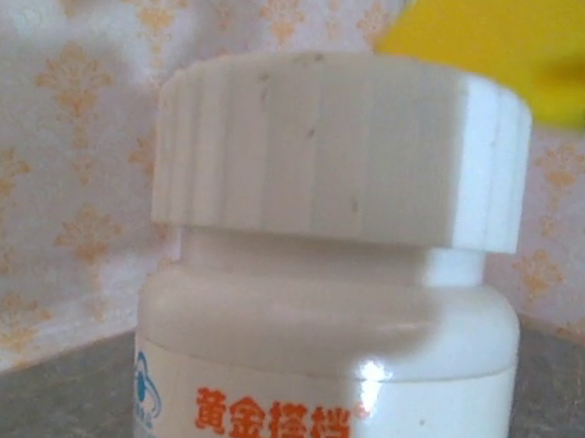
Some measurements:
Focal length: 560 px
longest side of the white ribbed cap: 3.9 cm.
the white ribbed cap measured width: 1.5 cm.
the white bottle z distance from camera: 4.8 cm.
